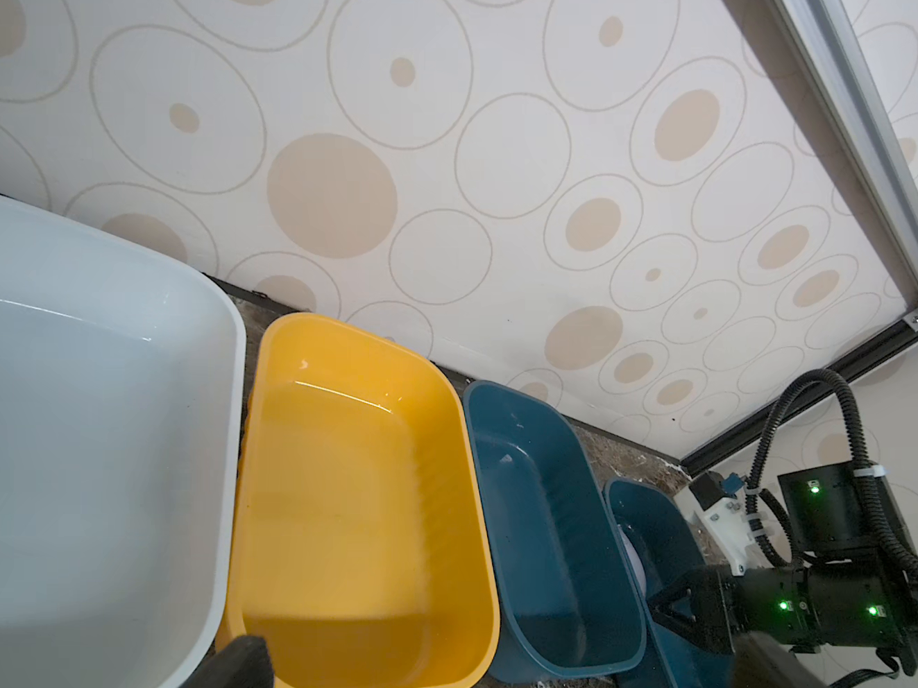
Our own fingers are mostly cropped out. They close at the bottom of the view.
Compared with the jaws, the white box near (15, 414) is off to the left.
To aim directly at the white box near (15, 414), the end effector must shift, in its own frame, down.
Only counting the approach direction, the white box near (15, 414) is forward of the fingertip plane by 158 mm.
